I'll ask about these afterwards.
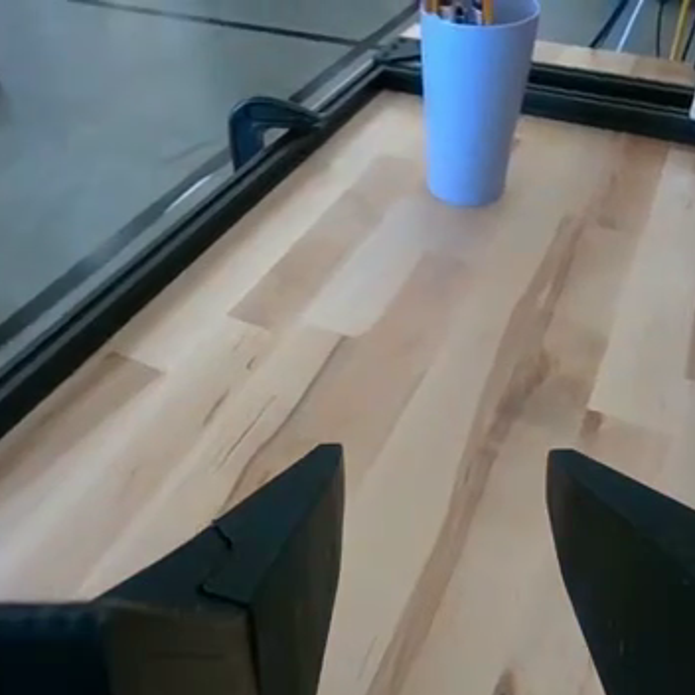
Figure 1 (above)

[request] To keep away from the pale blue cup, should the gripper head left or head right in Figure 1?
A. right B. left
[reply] B.
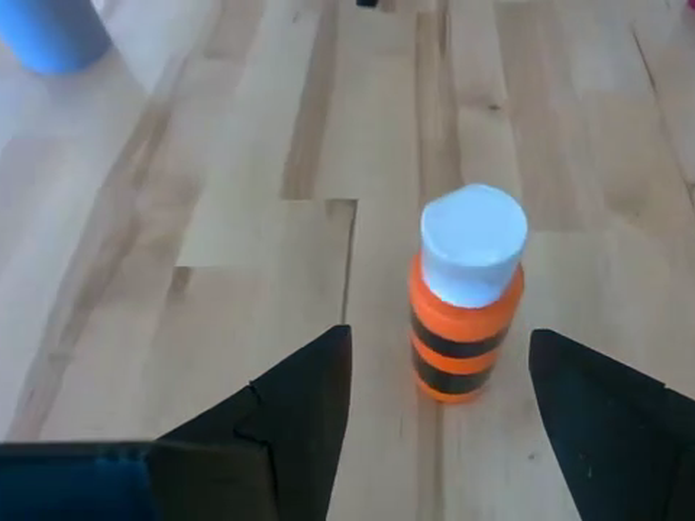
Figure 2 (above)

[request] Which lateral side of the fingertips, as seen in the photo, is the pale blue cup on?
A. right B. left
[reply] B.
